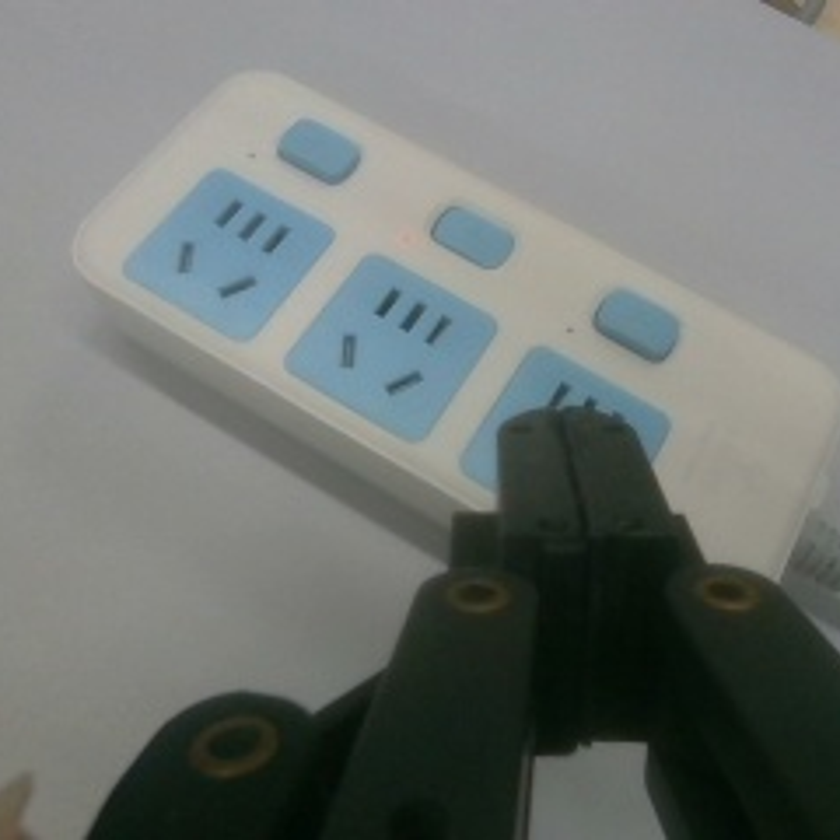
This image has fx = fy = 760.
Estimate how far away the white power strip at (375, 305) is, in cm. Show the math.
Physical size ≈ 16.4 cm
Edge pixels: (133, 176), (795, 528)
Size in pixels = √((795 - 133)² + (528 - 176)²) = 750 px
Depth = focal length · physical size / size in pixels = 760 · 16.4 / 750 = 16.6 cm
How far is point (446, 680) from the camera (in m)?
0.061
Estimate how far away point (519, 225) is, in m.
0.176
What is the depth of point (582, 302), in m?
0.170
